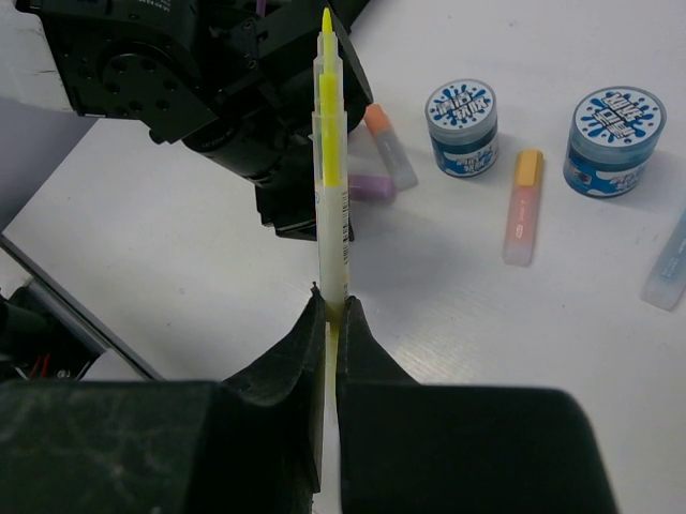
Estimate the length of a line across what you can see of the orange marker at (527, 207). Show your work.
Real size ≈ 2.4 cm
Opposite edges: (510, 205), (538, 209)
Apparent size = √((538 − 510)² + (209 − 205)²) = 28 px
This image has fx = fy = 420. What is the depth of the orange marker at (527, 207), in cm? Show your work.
Distance from the camera = focal length × real size / apparent size = 420 × 2.4 / 28 = 36.0 cm
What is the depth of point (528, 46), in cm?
47.0
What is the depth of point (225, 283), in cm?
46.5
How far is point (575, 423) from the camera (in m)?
0.032
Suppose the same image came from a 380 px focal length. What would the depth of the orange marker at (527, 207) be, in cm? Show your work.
Distance from the camera = focal length × real size / apparent size = 380 × 2.4 / 28 = 32.6 cm
